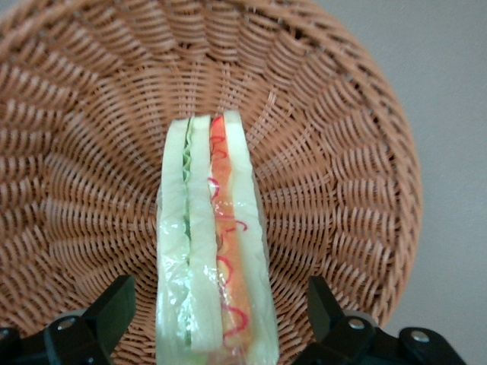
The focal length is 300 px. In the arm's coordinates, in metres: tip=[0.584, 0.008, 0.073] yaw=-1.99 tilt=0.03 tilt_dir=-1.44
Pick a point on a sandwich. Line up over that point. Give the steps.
Sandwich: at (213, 251)
Where the gripper would land: (223, 280)
Offset right in the picture ≈ -0.002 m
Offset up in the picture ≈ 0.027 m
Picture right, in the arm's axes = (cos(yaw), sin(yaw)) = (cos(-1.99), sin(-1.99)) = (-0.407, -0.913)
Picture up, in the arm's axes = (-sin(yaw), cos(yaw)) = (0.913, -0.407)
Move = offset right × picture right + offset up × picture up = -0.002 × (-0.407, -0.913) + 0.027 × (0.913, -0.407) = (0.025, -0.009) m
Target = tip + move = (0.584, 0.008) + (0.025, -0.009) = (0.609, -0.001) m
Distance to move = √(0.025² + (-0.009)²) = 0.027 m
Lined up already (within 0.02 m)? 0.027 ≥ 0.02, so no
